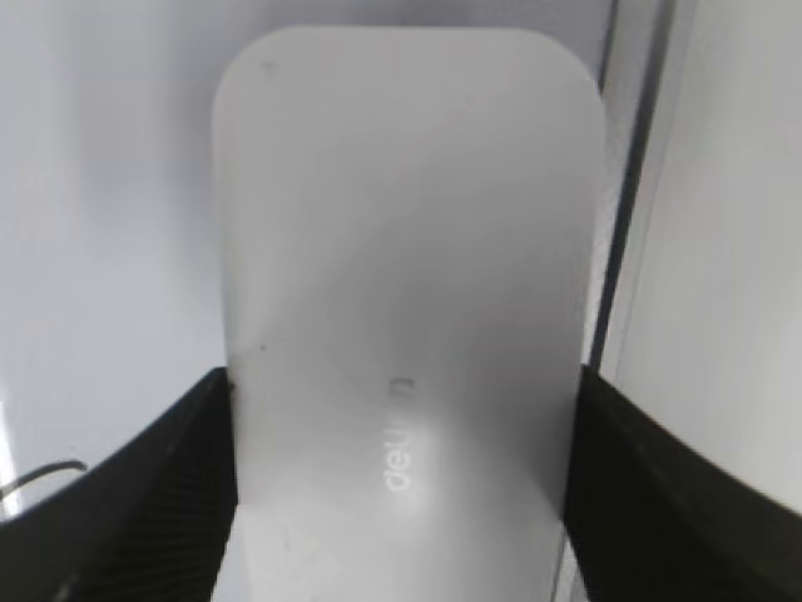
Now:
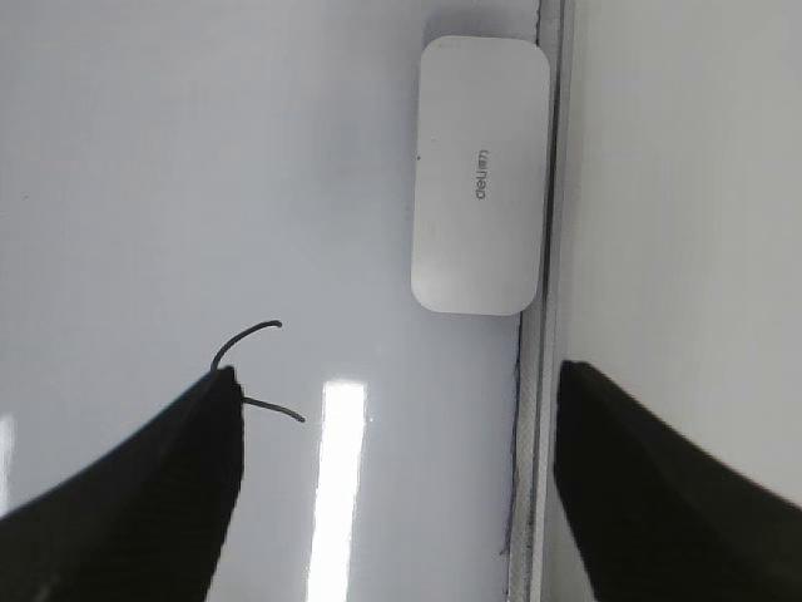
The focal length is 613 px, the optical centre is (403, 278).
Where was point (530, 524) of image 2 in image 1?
out of view
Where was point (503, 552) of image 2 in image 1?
out of view
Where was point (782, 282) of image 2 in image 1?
out of view
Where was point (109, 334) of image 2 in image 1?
out of view
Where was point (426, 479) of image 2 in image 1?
out of view
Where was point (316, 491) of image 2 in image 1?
out of view
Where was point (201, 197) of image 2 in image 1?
out of view
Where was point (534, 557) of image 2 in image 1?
out of view
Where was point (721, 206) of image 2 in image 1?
out of view
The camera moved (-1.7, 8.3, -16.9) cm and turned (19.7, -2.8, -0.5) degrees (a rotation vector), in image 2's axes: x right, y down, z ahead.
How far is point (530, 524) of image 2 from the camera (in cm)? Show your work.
In image 1: out of view, so can't triangulate
Estimated depth ≈ 32.7 cm
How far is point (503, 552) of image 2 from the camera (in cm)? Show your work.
In image 1: out of view, so can't triangulate
Estimated depth ≈ 32.8 cm
